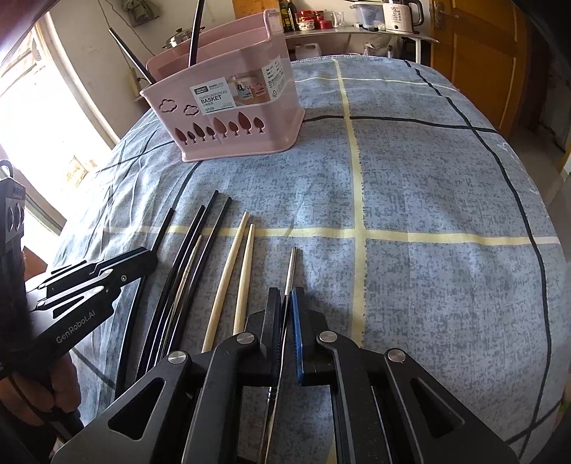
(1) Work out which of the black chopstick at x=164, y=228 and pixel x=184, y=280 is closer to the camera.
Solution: Measured from the camera, the closer of the black chopstick at x=164, y=228 and pixel x=184, y=280 is pixel x=184, y=280.
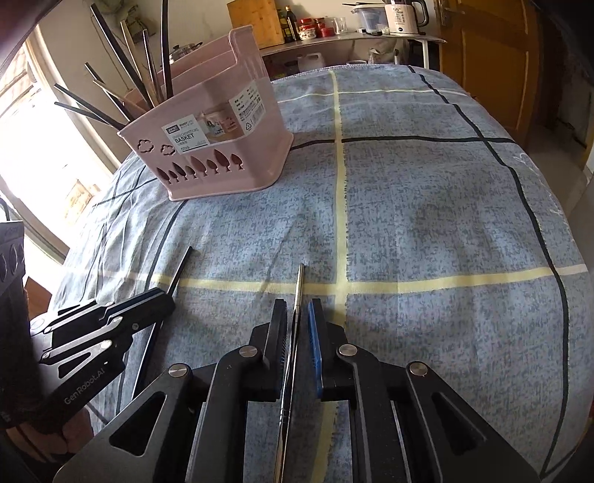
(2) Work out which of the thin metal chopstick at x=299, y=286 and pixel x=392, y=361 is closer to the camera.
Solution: Measured from the camera, the closer of the thin metal chopstick at x=299, y=286 and pixel x=392, y=361 is pixel x=392, y=361.
